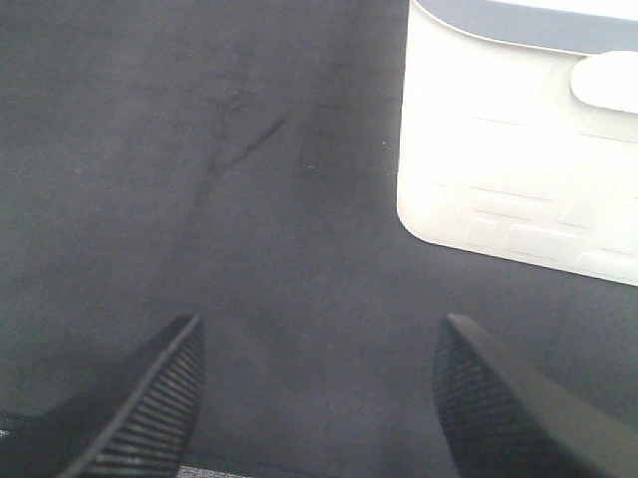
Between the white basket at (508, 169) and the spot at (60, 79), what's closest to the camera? Going with the white basket at (508, 169).
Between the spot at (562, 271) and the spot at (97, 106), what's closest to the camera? Going with the spot at (562, 271).
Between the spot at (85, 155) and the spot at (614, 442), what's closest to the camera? Going with the spot at (614, 442).
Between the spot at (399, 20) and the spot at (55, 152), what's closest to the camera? Going with the spot at (55, 152).
